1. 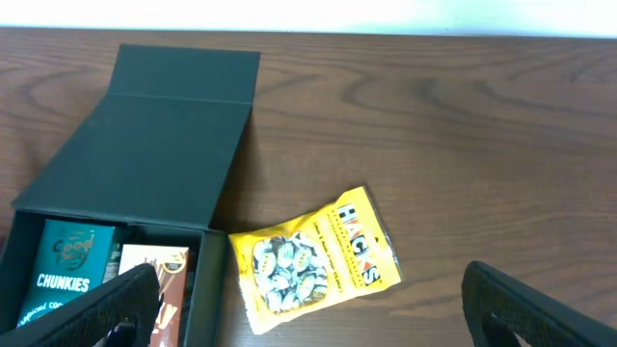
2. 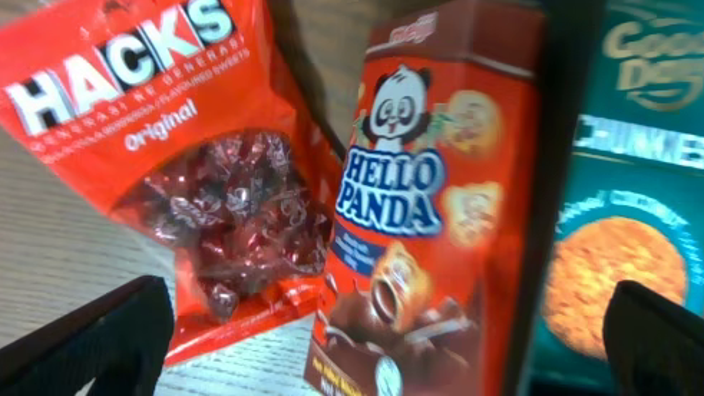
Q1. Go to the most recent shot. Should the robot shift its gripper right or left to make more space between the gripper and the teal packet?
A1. left

